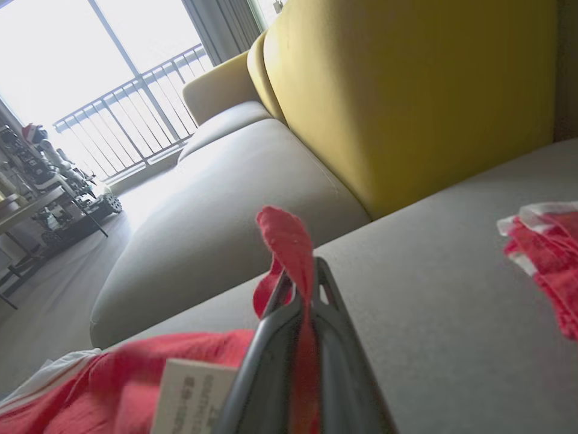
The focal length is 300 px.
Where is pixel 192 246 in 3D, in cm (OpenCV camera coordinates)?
(-17.5, 5.4, 55.8)

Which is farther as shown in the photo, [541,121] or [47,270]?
[47,270]

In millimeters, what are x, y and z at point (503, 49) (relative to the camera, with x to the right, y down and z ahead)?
(255, -200, 338)

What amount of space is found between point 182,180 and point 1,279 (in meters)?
2.094

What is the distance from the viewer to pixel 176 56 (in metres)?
2.821

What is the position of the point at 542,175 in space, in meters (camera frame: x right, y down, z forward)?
(0.275, -0.046, 0.310)

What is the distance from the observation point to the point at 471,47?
337mm

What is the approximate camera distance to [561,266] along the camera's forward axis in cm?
15.7

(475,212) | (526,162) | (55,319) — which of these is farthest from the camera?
(55,319)

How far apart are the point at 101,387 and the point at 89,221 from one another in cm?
252.7

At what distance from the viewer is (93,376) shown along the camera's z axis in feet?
0.880

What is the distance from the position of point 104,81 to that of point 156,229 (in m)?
2.834

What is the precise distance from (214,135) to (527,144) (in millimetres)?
1371

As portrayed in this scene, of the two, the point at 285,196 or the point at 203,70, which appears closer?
the point at 285,196

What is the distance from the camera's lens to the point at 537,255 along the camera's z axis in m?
0.169

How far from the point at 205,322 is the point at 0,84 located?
12.018 feet

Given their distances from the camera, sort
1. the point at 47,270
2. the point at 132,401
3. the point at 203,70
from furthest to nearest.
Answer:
the point at 203,70 > the point at 47,270 > the point at 132,401

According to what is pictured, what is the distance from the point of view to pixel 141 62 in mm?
2804

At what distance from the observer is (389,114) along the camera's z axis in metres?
0.384

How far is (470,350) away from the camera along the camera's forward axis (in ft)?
0.597

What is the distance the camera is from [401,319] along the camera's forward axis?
0.726 feet

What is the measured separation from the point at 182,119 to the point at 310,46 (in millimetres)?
2949

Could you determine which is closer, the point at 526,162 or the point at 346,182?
the point at 526,162
